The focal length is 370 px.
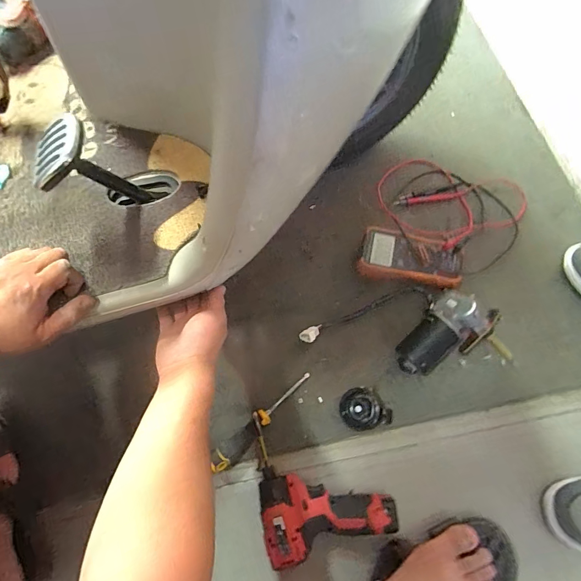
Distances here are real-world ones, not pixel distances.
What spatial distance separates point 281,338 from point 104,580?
1.446 feet

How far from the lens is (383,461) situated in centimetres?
57.0

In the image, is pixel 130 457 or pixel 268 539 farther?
pixel 268 539

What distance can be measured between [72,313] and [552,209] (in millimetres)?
811

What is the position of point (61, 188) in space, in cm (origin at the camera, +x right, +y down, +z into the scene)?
(-30.8, -13.8, 49.3)

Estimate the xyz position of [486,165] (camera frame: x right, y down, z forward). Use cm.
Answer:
(39.9, -25.5, 74.4)

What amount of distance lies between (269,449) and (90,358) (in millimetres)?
369

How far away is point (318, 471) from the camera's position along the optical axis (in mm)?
572

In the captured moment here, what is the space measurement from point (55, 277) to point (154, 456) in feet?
0.748

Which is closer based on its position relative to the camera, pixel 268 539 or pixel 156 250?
pixel 156 250

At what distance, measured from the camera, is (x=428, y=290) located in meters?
0.634

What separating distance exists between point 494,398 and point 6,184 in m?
0.796

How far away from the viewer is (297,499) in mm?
520

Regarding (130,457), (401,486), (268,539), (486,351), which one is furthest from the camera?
(486,351)

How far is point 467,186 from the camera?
72.6 cm

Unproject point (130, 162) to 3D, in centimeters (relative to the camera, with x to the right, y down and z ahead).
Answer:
(-22.4, -17.9, 51.1)

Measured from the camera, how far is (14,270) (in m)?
0.408

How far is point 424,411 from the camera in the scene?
591mm

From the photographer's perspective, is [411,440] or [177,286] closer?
[177,286]

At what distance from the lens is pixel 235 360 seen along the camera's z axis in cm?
64.5

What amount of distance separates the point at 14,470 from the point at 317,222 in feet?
2.197

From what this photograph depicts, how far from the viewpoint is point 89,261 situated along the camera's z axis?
45.0cm

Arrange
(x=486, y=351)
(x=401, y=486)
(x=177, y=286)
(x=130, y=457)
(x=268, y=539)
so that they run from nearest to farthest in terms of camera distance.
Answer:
(x=130, y=457), (x=177, y=286), (x=268, y=539), (x=401, y=486), (x=486, y=351)
